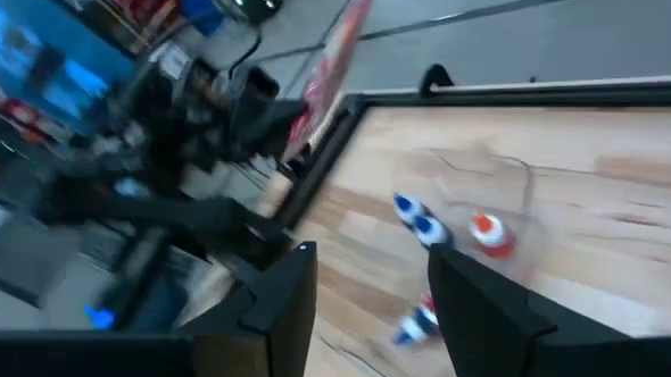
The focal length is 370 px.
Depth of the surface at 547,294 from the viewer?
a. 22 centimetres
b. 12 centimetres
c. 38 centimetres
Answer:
c
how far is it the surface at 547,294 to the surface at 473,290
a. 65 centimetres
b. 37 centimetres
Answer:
b
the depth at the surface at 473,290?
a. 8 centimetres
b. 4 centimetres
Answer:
a
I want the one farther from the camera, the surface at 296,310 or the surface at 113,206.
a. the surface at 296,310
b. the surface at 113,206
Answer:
b
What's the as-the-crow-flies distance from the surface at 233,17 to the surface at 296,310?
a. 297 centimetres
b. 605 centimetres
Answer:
b
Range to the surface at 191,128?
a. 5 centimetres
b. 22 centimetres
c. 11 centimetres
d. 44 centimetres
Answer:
d
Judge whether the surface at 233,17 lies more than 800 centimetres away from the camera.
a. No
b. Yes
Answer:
a
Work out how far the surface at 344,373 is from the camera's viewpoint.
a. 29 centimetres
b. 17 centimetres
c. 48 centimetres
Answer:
c
